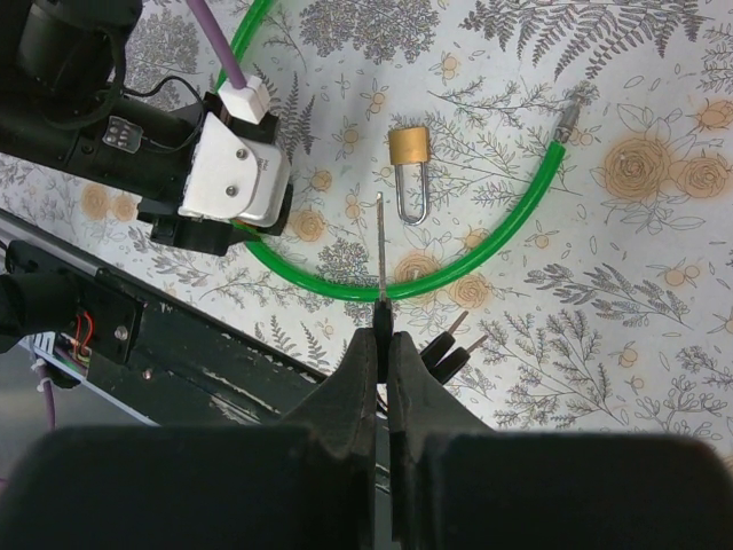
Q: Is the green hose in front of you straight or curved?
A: Curved
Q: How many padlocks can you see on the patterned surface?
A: I can see one padlock.
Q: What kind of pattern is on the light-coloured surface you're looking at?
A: Line-drawn ferns, leaves and flowers
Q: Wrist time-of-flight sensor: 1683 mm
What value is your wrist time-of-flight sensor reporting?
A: 1683 mm
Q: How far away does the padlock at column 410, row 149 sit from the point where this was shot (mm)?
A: 374
